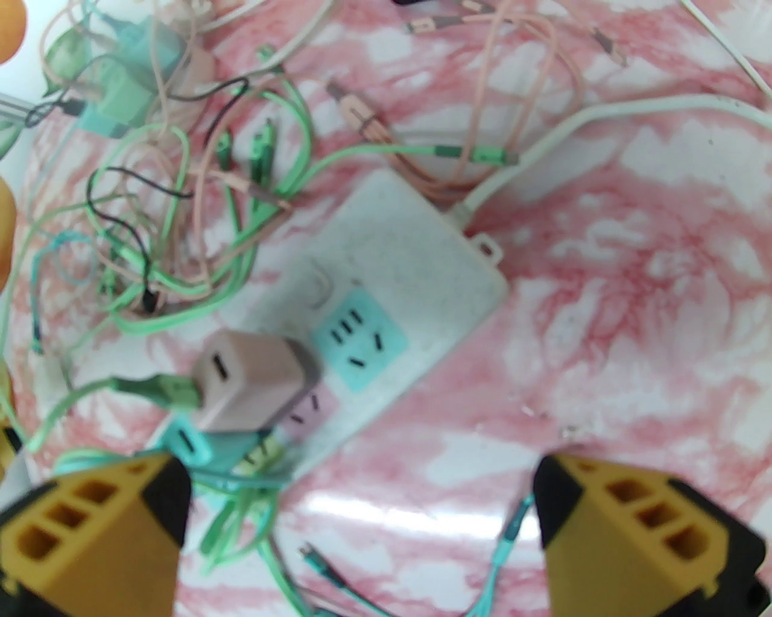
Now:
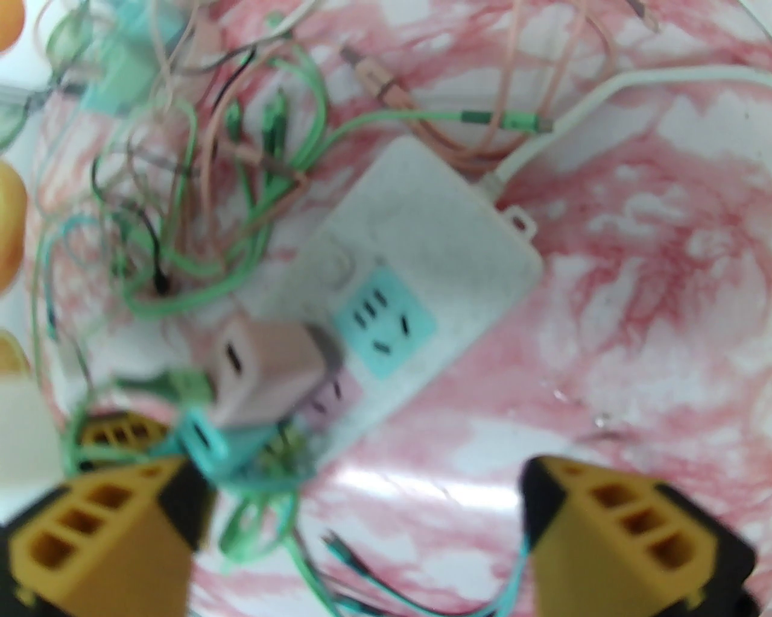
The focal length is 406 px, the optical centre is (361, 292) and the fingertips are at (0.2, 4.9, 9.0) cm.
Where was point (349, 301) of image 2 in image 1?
[327, 319]
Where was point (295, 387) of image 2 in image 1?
[277, 397]
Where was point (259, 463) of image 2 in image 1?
[239, 472]
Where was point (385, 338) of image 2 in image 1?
[360, 354]
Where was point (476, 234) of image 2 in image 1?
[445, 258]
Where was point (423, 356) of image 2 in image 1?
[396, 370]
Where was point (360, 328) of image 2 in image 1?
[337, 344]
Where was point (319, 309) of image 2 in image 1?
[299, 326]
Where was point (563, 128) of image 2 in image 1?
[529, 161]
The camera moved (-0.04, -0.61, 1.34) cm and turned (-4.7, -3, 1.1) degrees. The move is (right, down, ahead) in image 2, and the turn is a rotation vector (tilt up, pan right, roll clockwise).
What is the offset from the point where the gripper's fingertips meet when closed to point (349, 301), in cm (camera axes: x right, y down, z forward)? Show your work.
Same point in image 1: (327, 319)
Lens distortion: small
Without the rotation = (327, 319) rotated by (4.7, 3, -1.1) degrees = (349, 286)
Shift in y = 286 - 301 = -15 px
Pixels from centre = 286 - 292 = -6 px
Depth = (focal length × move down - pixels from centre × move ahead) / shift = (406 × (-0.61) - (-6) × 1.34) / (-15) = (-247.66 - (-8.04)) / (-15) = -239.62 / (-15) = 16.0 cm
Right of the camera = (x - centre x) × depth / focal length = (349 - 361) × 16.0 / 406 = -0.5 cm
Down from the camera = (y - centre y) × depth / focal length = (301 - 292) × 16.0 / 406 = 0.4 cm
Offset = (right, down, depth) - fingertips = (-0.5, 0.4, 16.0) - (0.2, 4.9, 9.0) = (-0.7, -4.5, 7.0) cm
Between the fingers? no
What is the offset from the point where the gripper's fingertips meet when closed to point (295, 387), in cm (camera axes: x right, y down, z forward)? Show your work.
Same point in image 1: (277, 397)
Lens distortion: small
Without the rotation = (277, 397) rotated by (4.7, 3, -1.1) degrees = (302, 363)
Shift in y = 363 - 387 = -24 px
Pixels from centre = 363 - 292 = 71 px
Depth = (focal length × move down - pixels from centre × move ahead) / shift = (406 × (-0.61) - 71 × 1.34) / (-24) = (-247.66 - 95.14) / (-24) = -342.8 / (-24) = 14.3 cm
Right of the camera ≈ -2.4 cm
Down from the camera ≈ 3.5 cm
Offset = (right, down, depth) - fingertips = (-2.4, 3.5, 14.3) - (0.2, 4.9, 9.0) = (-2.6, -1.4, 5.3) cm
Between the fingers? no
